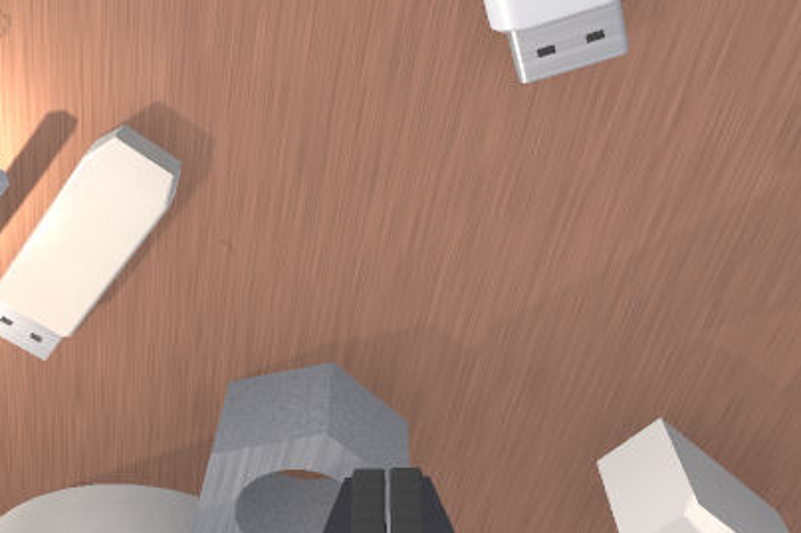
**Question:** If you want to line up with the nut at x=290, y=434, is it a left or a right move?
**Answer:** The nut at x=290, y=434? left.

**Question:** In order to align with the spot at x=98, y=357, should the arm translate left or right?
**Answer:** The spot at x=98, y=357? left.

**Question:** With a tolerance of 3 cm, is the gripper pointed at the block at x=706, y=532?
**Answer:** no

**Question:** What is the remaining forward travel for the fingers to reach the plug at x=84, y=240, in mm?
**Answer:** Estimated 18 mm.

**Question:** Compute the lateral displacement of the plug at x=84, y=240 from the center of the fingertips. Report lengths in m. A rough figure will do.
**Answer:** Should be 0.05 m left.

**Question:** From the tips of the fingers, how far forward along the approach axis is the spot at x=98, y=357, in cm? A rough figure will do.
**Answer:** 3 cm from the fingertips.

